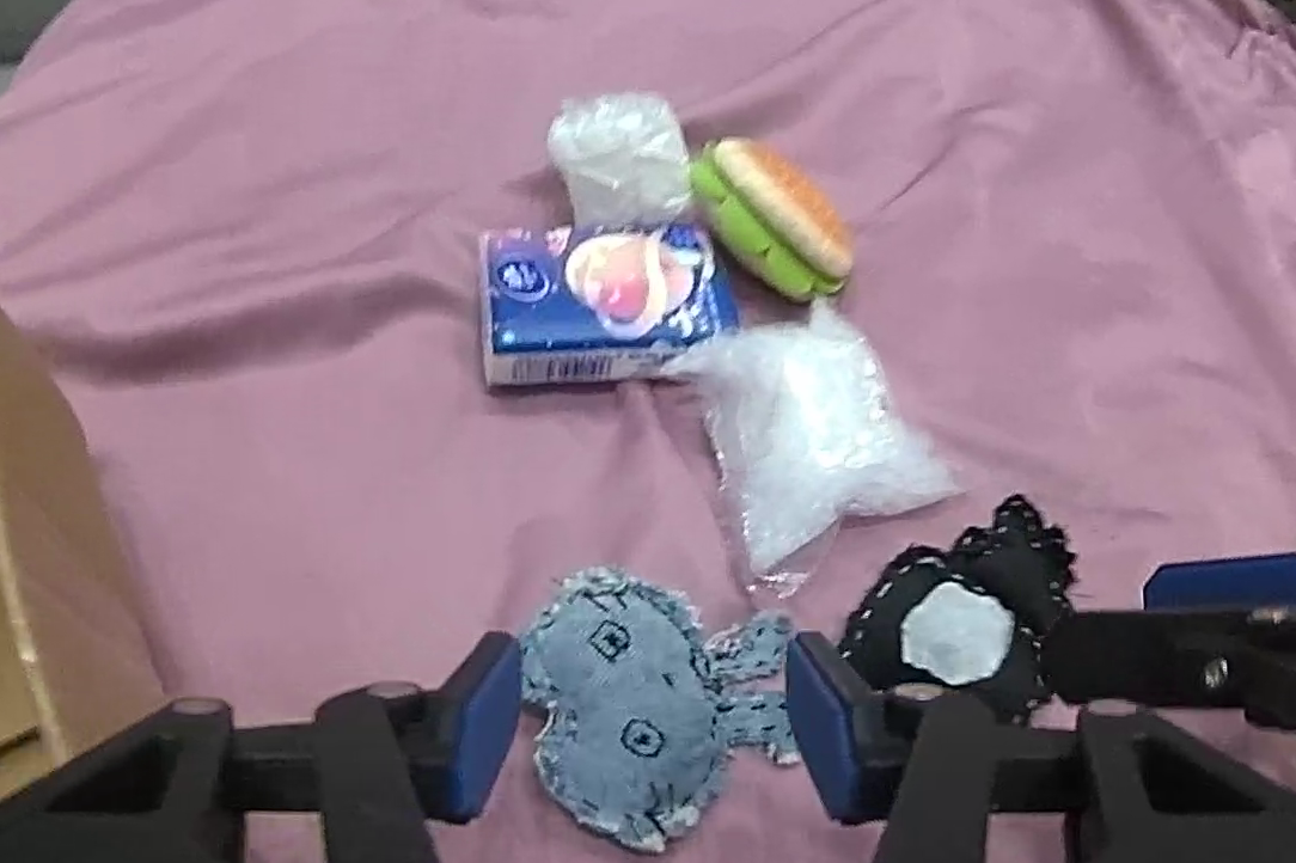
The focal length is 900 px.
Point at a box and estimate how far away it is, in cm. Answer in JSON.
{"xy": [578, 304], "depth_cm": 25.6}
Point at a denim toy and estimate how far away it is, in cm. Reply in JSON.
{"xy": [650, 709], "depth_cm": 19.7}
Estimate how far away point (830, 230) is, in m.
0.282
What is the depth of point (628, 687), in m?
0.198
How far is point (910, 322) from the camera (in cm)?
29.4
